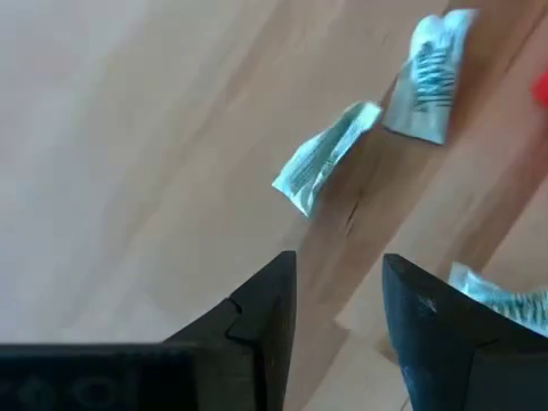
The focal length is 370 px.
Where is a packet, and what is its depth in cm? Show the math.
Location: (424, 95)
Edges: (404, 64), (457, 77)
Span in pixels = sqrt((457 - 404)**2 + (77 - 64)**2) = 55 px
Real span ~ 2.6 cm
Depth = focal length * real span / span in pixels = 370 * 2.6 / 55 = 17.5 cm
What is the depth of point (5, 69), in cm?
19.4
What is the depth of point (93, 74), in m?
0.191
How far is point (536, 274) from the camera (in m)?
0.174
